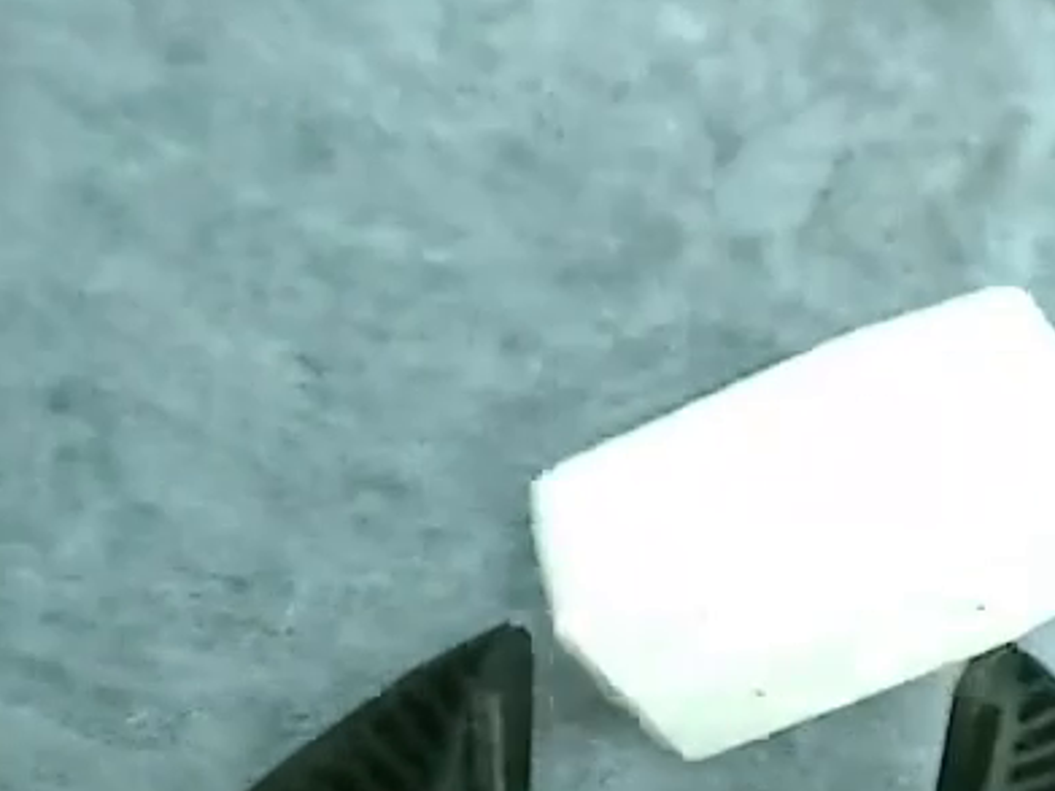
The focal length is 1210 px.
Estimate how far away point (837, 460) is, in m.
0.106
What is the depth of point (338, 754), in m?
0.101
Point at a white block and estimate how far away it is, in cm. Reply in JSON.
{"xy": [840, 522], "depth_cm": 10.6}
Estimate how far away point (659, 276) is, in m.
0.116
